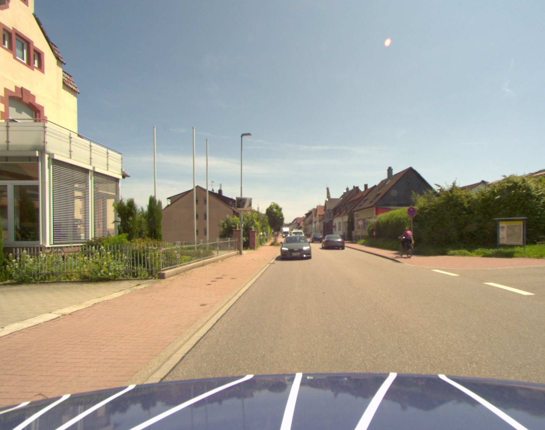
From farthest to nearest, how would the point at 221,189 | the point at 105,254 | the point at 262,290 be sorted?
1. the point at 221,189
2. the point at 105,254
3. the point at 262,290

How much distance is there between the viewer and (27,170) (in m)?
12.8

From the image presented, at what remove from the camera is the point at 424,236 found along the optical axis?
16.4 m

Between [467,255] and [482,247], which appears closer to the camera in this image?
[467,255]

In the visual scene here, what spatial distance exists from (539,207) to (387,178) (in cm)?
2855

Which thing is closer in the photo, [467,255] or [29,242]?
[29,242]

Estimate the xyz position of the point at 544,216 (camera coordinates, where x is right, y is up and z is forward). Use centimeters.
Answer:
(1478, -5, 1365)

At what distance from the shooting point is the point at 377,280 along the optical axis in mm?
8784

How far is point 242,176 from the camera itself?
19.5m

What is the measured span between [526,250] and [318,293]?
12198 millimetres

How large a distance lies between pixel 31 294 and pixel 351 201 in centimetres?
4477

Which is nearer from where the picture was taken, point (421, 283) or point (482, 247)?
point (421, 283)

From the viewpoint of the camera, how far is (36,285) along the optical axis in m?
9.63

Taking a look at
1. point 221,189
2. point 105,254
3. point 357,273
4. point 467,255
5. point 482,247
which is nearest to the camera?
point 105,254

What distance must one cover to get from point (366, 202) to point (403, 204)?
6157 mm

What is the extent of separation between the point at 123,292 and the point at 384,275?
850 cm

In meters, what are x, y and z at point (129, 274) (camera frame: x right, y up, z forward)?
(-4.78, -2.04, 9.87)

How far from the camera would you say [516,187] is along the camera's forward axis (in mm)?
13391

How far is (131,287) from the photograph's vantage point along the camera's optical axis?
866 centimetres

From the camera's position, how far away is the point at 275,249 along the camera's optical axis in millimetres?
26671

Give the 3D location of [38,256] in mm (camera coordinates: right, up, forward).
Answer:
(-8190, -1510, 10681)

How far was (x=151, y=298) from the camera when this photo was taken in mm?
7216

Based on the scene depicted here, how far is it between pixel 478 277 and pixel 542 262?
15.2 feet
